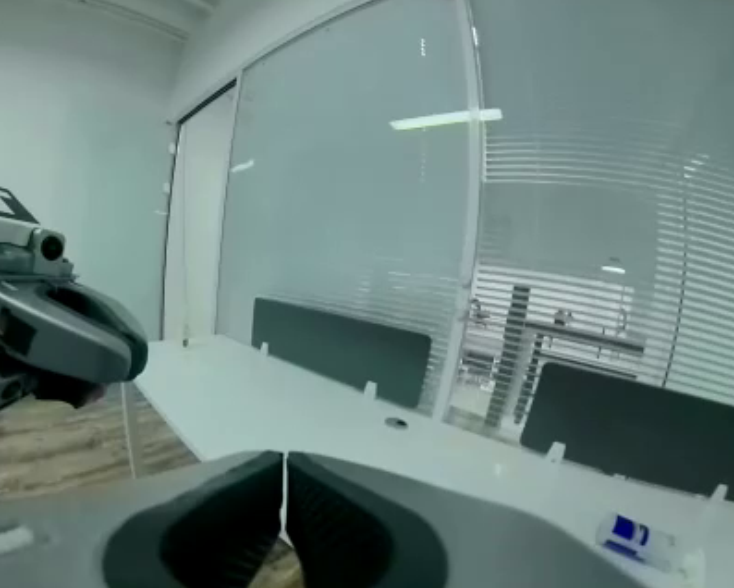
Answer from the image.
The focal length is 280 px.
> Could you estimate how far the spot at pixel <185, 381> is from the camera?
Its depth is about 75.4 cm.
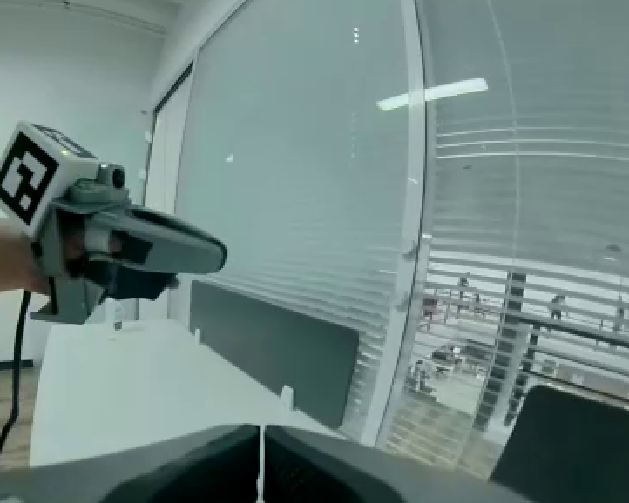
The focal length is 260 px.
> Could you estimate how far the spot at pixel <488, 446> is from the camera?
Its depth is about 33.8 cm.
